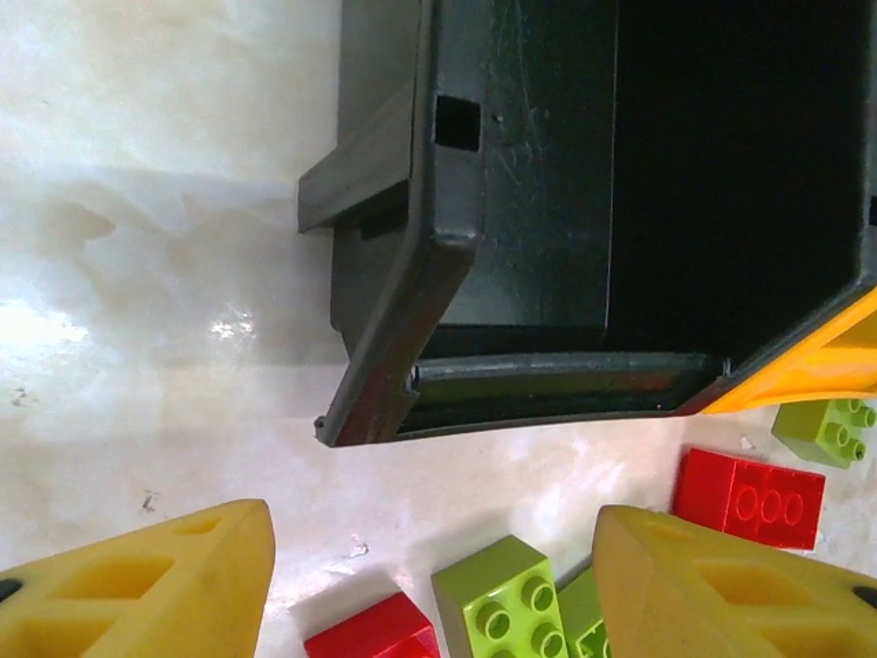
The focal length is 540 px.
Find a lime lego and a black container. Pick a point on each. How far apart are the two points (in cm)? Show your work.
Lime lego: pixel (500, 598), depth ≈ 15.4 cm
Black container: pixel (548, 204), depth ≈ 17.6 cm
Gap in the image plane ≈ 11.9 cm
Depth gap = 17.6 − 15.4 = 2.2 cm
Total distance = √(gap in the image plane² + depth gap²) = √(11.9² + 2.2²) = 12.1 cm
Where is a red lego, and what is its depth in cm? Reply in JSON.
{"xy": [377, 634], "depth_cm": 14.5}
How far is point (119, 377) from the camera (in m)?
0.125
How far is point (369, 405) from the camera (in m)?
0.106
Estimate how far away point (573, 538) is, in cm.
19.1
